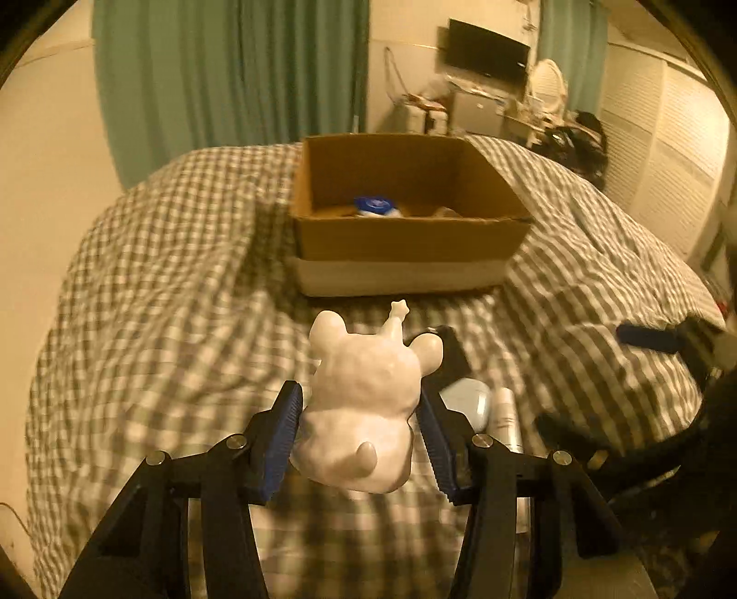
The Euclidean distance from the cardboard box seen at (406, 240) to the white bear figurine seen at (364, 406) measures 15.6 centimetres.
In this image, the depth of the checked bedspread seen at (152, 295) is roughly 20.9 centimetres.
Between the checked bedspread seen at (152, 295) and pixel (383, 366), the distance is 22.9 centimetres.
